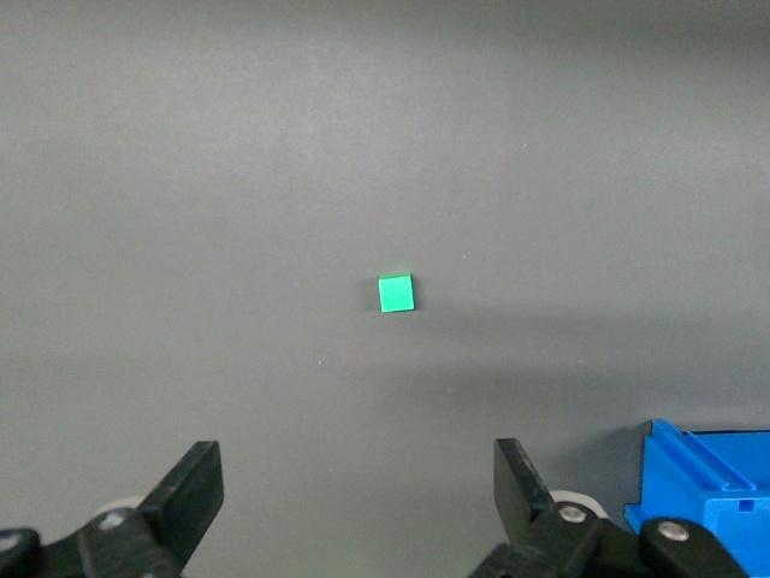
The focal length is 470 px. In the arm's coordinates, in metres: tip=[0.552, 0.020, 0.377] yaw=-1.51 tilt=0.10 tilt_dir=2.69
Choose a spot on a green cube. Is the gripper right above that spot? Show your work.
Green cube: pixel (396, 293)
Where the gripper would land: (394, 295)
Offset right in the picture ~ 0.001 m
Offset up in the picture ~ 0.002 m
Picture right, in the arm's axes = (cos(yaw), sin(yaw)) = (cos(-1.51), sin(-1.51)) = (0.061, -0.998)
Picture up, in the arm's axes = (-sin(yaw), cos(yaw)) = (0.998, 0.061)
Move = offset right * picture right + offset up * picture up = 0.001 * (0.061, -0.998) + 0.002 * (0.998, 0.061) = (0.002, -0.001) m
Goal = tip + move = (0.552, 0.020) + (0.002, -0.001) = (0.554, 0.019) m
Distance to move = sqrt(0.002**2 + (-0.001)**2) = 0.002 m
Lined up (within 0.02 m)? 0.002 < 0.02, so yes
